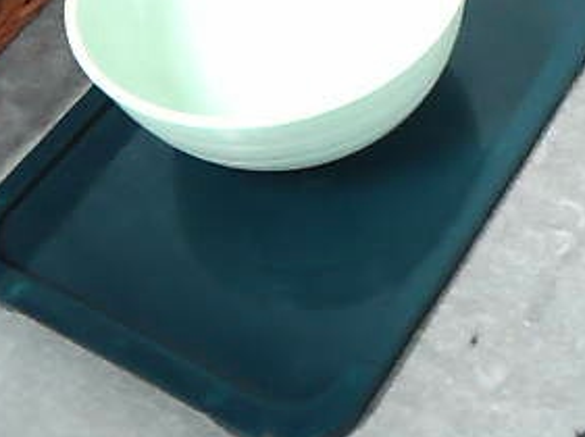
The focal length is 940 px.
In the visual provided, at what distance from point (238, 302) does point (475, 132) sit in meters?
0.104

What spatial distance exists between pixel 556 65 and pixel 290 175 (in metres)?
0.106

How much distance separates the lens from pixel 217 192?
0.344m

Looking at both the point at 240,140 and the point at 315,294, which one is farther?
the point at 315,294

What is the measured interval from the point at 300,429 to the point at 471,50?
161mm

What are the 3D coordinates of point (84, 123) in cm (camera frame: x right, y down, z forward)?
(-7.8, -3.6, 37.4)

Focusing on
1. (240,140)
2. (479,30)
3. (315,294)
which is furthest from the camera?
(479,30)

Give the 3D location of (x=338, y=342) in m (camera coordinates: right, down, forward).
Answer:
(0.014, 0.040, 0.300)

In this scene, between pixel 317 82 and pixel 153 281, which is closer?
pixel 153 281

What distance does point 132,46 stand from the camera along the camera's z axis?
326 mm

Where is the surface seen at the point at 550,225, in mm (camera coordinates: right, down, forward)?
(87, 2, 311)

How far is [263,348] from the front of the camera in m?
0.305

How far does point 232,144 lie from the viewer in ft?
0.936

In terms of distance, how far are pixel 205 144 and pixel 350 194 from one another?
63mm

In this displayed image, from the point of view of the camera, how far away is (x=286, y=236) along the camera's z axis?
0.327 metres

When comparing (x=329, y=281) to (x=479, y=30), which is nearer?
(x=329, y=281)

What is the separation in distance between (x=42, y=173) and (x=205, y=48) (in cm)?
7.5

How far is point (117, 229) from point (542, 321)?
0.152m

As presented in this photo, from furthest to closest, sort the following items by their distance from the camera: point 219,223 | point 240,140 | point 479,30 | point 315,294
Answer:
point 479,30 → point 219,223 → point 315,294 → point 240,140

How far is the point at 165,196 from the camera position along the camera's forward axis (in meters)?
0.348

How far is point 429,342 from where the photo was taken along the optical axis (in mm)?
298

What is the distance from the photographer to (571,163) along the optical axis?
0.322m

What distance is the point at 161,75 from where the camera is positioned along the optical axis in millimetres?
335
